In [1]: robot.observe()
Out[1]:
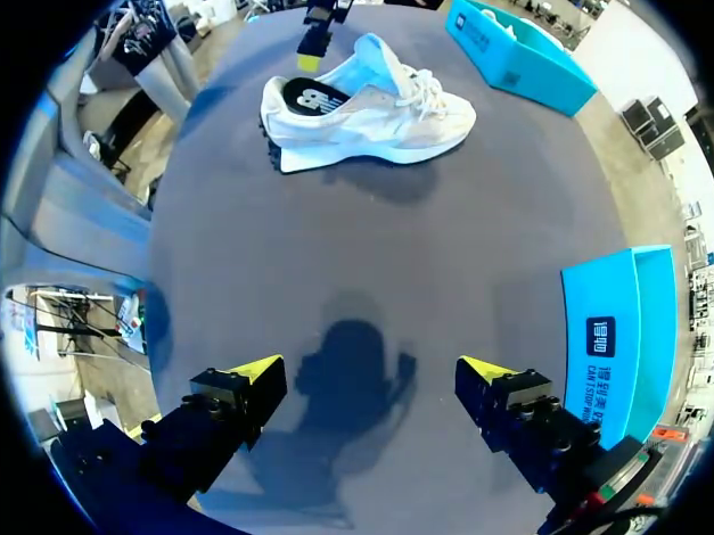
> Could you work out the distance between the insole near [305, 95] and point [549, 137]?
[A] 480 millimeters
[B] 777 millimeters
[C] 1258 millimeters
A
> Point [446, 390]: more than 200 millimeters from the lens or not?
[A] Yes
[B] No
A
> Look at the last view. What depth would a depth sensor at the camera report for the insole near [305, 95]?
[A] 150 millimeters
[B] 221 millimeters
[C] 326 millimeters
B
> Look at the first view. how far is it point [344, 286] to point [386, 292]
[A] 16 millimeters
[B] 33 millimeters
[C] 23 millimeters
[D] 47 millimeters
D
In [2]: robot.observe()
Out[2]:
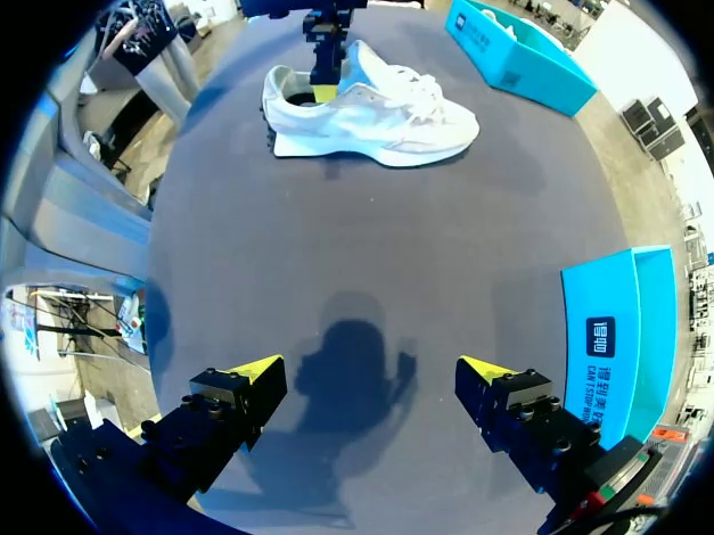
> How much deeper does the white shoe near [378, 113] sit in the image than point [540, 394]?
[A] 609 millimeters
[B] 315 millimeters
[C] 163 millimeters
C
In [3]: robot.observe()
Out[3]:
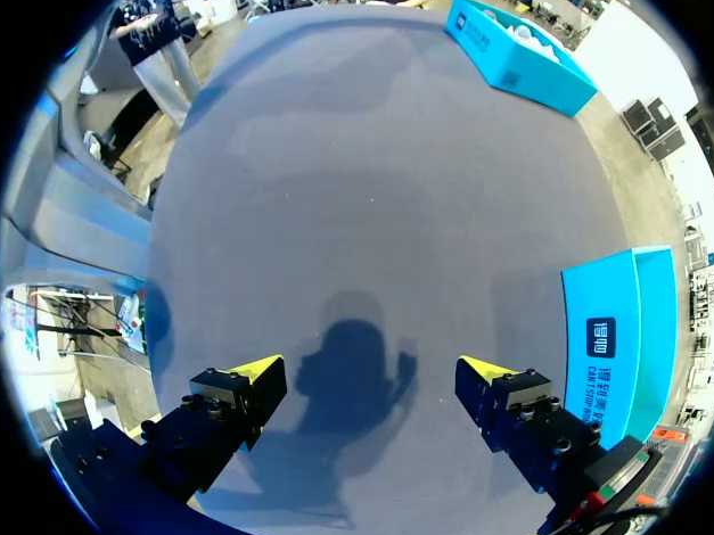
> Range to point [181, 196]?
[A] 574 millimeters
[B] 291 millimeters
B
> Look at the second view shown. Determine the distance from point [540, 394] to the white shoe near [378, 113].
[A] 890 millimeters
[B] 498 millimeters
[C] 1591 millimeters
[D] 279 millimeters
D
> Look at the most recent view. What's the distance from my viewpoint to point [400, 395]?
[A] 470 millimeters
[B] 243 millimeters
B
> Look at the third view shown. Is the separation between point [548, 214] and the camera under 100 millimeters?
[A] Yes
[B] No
B
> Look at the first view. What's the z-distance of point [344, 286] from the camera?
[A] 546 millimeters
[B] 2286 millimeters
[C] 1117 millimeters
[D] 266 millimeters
D
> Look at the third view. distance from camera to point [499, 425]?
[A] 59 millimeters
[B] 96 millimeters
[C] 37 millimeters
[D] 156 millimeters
A
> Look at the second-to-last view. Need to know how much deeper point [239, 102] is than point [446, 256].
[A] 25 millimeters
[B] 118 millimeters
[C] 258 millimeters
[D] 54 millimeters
D
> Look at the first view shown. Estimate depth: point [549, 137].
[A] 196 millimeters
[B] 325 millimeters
B
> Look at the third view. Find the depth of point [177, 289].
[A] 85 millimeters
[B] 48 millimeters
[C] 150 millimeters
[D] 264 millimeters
D
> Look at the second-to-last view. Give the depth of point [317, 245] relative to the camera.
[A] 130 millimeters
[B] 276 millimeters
B
